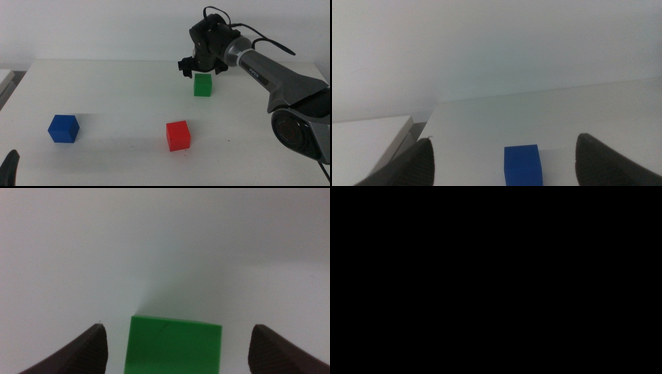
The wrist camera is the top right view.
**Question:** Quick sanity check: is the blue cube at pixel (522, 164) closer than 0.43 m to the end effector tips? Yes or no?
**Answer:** yes

